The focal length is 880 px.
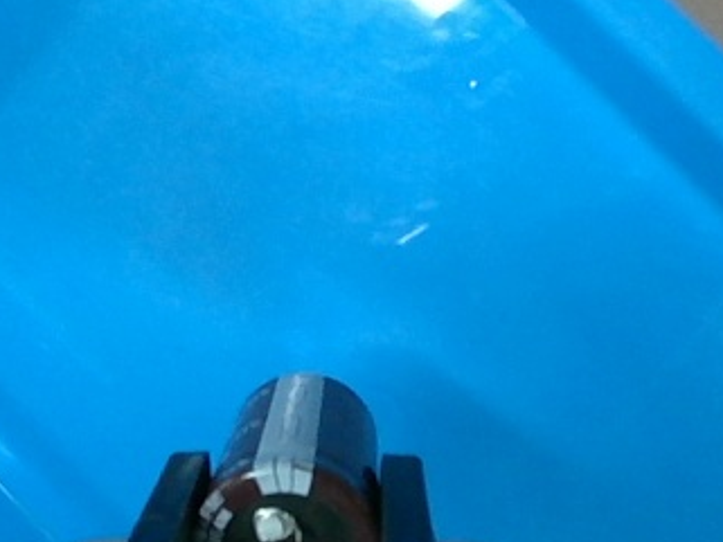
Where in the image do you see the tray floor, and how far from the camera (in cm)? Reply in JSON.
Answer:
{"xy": [298, 109], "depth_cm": 24.2}

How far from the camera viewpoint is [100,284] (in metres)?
0.263

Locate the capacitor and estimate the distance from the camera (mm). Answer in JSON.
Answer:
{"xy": [298, 446], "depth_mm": 143}

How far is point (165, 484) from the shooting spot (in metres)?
0.151

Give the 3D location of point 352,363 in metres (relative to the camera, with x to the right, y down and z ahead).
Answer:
(-0.003, 0.026, 0.255)

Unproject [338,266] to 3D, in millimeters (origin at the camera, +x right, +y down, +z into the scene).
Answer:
(-7, -2, 249)

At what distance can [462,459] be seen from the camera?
0.255 m

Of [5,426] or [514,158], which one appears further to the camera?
[5,426]

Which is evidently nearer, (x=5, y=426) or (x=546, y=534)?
(x=546, y=534)

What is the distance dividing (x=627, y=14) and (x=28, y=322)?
195 millimetres

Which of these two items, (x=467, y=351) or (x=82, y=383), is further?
(x=82, y=383)

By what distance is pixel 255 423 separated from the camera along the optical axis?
15.5 centimetres

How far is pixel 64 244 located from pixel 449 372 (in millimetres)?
121

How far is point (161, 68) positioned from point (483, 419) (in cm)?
13.6

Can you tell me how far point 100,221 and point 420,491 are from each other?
0.149 m

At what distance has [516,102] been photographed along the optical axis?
9.10 inches

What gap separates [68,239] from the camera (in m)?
0.262

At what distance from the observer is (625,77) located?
0.209 m

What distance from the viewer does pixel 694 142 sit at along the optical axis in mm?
208
